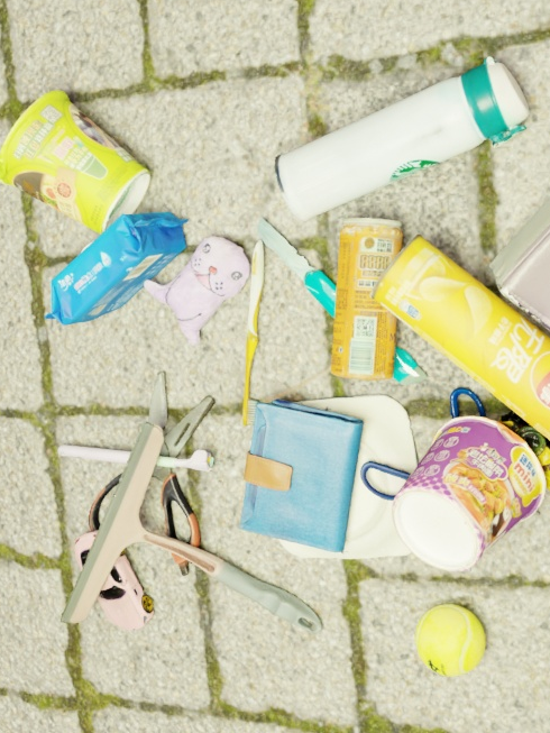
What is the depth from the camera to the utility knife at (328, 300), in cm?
99.0
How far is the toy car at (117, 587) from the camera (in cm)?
111.0
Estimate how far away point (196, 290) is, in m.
1.008
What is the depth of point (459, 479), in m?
0.952
